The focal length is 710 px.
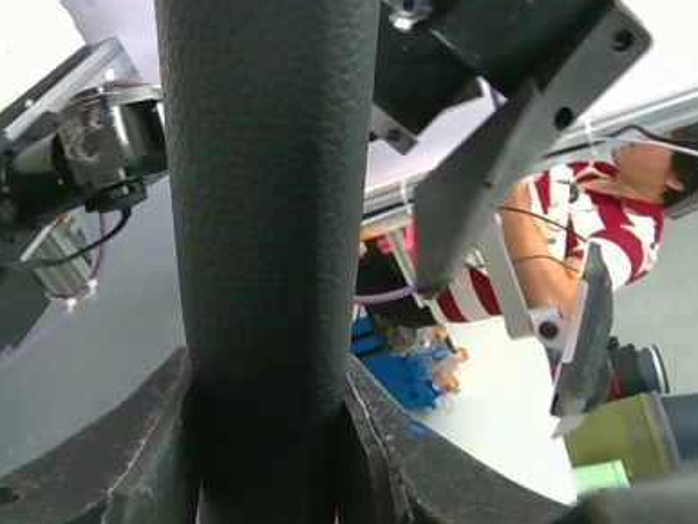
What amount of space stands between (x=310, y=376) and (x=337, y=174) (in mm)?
32

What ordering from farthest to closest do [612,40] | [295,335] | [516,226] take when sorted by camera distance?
[516,226] → [612,40] → [295,335]

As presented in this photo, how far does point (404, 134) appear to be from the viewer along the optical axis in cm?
29.5

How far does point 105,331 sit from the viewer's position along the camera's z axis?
0.624 m

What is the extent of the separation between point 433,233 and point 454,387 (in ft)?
9.218

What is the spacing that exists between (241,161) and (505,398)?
9.676ft

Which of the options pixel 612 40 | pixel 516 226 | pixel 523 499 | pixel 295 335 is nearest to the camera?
pixel 523 499

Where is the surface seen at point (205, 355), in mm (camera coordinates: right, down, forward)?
(-22, 14, 108)

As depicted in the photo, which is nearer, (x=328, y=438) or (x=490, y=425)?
(x=328, y=438)

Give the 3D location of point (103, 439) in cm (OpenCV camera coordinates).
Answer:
(-3.2, 2.3, 8.9)

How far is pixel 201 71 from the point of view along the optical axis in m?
0.087

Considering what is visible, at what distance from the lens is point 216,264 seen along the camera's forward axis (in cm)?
9.9

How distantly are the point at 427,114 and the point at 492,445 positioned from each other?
2.638 m

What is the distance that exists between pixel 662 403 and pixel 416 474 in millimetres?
2845

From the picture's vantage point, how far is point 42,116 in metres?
0.625

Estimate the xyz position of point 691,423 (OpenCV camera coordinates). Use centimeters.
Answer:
(118.6, 56.5, 257.5)

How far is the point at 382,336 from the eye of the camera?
197.2 centimetres

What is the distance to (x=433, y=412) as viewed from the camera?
2.952 metres

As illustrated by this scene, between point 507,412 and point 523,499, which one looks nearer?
point 523,499

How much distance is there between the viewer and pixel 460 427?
2877 millimetres

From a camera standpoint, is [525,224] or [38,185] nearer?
[38,185]

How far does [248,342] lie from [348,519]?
0.029 meters

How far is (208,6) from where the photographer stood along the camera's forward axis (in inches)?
3.24
